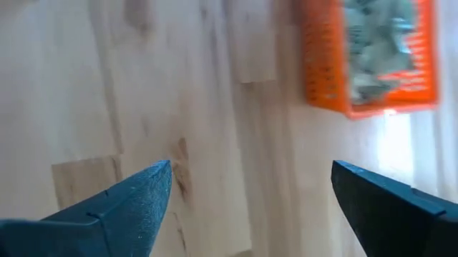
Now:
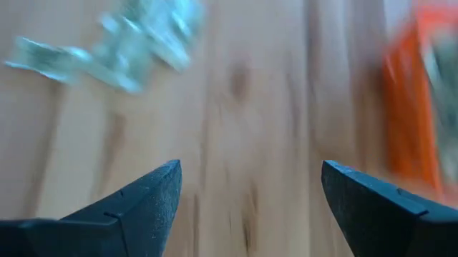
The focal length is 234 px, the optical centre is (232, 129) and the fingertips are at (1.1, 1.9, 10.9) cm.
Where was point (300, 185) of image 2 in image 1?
[227, 129]
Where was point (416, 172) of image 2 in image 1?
[331, 104]
